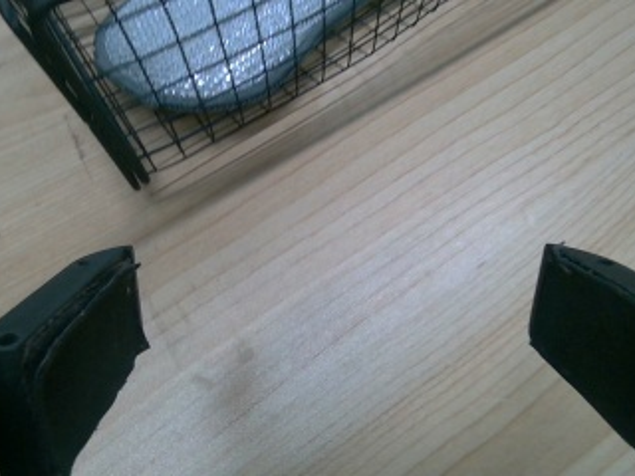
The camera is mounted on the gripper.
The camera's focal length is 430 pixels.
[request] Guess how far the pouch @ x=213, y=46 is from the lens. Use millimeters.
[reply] Approximately 181 millimeters.
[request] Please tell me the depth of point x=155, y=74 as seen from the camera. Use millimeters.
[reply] Somewhere near 174 millimeters.
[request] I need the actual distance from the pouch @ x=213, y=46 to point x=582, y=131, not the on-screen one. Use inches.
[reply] Straight line: 6 inches.
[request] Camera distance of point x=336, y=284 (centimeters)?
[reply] I'd say 15 centimeters.
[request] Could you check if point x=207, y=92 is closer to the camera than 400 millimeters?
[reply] Yes.
